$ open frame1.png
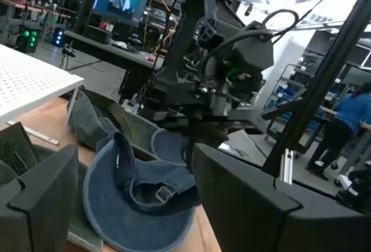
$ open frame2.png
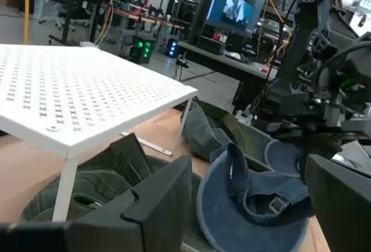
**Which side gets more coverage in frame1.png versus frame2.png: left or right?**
right

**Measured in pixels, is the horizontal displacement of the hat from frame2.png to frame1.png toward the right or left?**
left

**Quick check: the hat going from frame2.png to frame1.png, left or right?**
left

